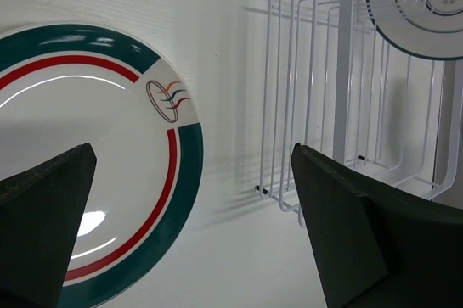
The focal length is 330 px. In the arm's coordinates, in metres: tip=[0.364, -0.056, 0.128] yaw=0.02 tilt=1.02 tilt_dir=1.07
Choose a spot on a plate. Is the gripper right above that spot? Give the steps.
Plate: at (42, 91)
Where the gripper would land: (94, 132)
Error right in the picture ≈ -0.035 m
Error up in the picture ≈ 0.030 m
Picture right, in the arm's axes = (cos(yaw), sin(yaw)) = (cos(0.02), sin(0.02)) = (1.000, 0.020)
Picture up, in the arm's axes = (-sin(yaw), cos(yaw)) = (-0.020, 1.000)
Move = error right × picture right + error up × picture up = -0.035 × (1.000, 0.020) + 0.030 × (-0.020, 1.000) = (-0.036, 0.029) m
Goal = tip + move = (0.364, -0.056) + (-0.036, 0.029) = (0.328, -0.027) m
Distance to move = √((-0.036)² + 0.029²) = 0.046 m
Lined up (within 0.02 m)? 0.046 ≥ 0.02, so no
